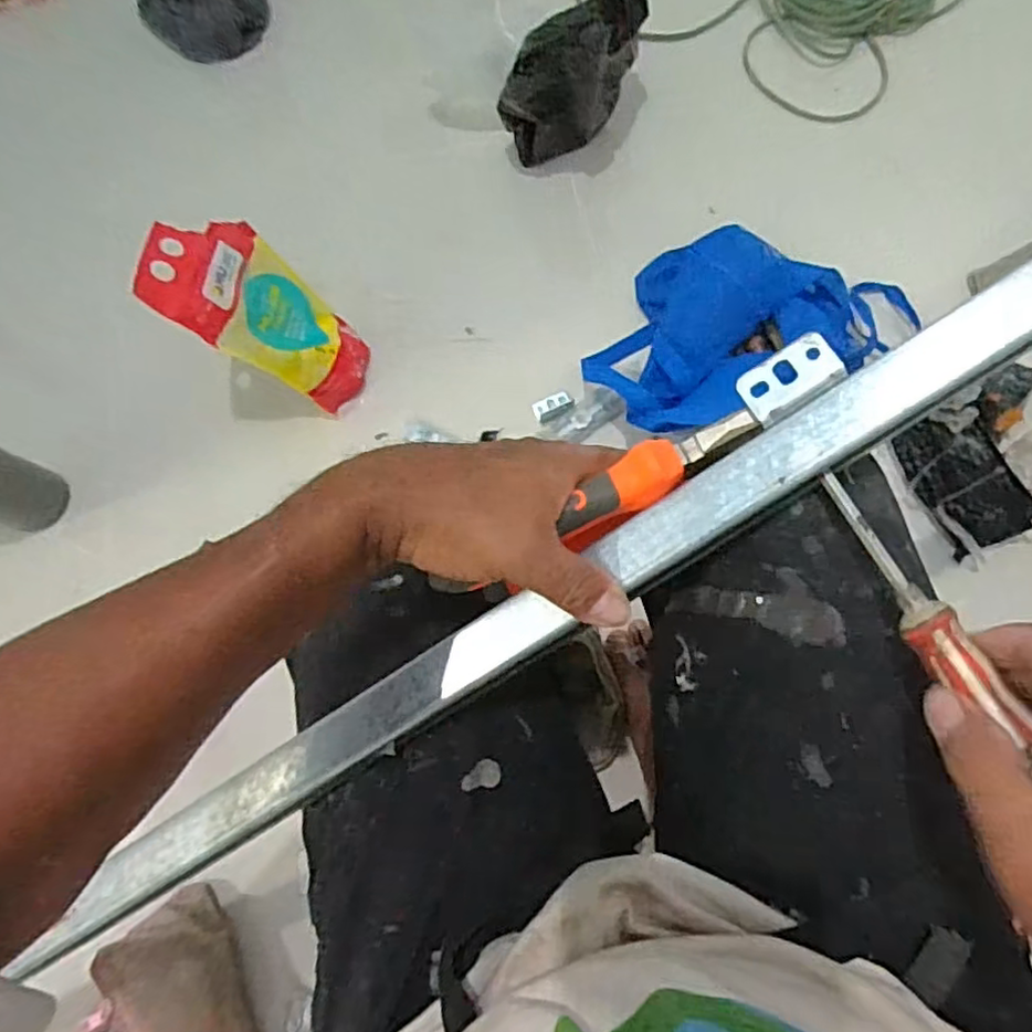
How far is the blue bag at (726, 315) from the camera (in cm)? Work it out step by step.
Edges: (592, 385), (873, 283)
True size ≈ 35.5 cm
Apparent size = √((873 - 592)² + (385 - 283)²) = 299 px
Focal length ≈ 720 px
Distance from the camera = focal length · true size / apparent size = 720 · 35.5 / 299 = 85.5 cm
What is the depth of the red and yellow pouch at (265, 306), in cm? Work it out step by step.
Edges: (147, 234), (368, 373)
True size ≈ 27.7 cm
Apparent size = √((368 - 147)² + (373 - 234)²) = 261 px
Distance from the camera = focal length · true size / apparent size = 720 · 27.7 / 261 = 76.4 cm
